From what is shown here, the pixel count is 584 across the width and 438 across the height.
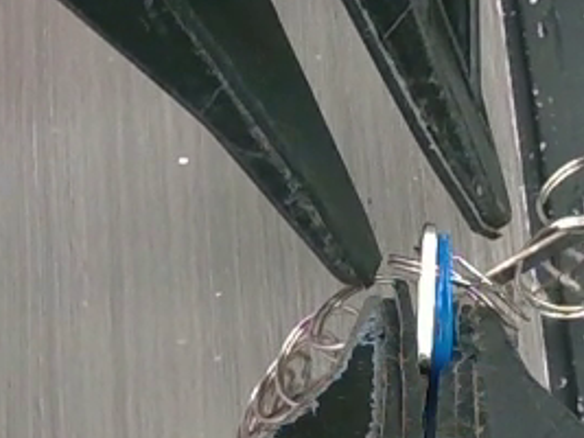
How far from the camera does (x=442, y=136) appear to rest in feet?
0.458

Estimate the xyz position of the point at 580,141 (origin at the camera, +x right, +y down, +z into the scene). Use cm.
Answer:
(15.3, -4.1, 43.8)

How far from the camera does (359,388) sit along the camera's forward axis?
102mm

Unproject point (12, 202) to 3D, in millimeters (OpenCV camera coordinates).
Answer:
(-159, -10, 535)

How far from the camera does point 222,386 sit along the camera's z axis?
472 mm

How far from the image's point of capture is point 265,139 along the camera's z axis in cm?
14.6

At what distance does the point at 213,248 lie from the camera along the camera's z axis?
19.30 inches

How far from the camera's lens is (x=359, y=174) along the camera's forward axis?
1.552ft

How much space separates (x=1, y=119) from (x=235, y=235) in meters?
0.168

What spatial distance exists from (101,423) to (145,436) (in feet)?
0.087

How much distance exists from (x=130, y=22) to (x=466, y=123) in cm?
5.5

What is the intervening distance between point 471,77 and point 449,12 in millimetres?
13

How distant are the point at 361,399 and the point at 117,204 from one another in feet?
1.408

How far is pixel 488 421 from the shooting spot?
0.089 metres

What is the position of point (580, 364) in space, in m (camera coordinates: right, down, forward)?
(0.145, 0.073, 0.415)

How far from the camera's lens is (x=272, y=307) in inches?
18.59

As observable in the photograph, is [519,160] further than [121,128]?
No

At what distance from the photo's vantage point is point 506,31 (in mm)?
465

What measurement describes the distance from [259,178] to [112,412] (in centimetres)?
36.7
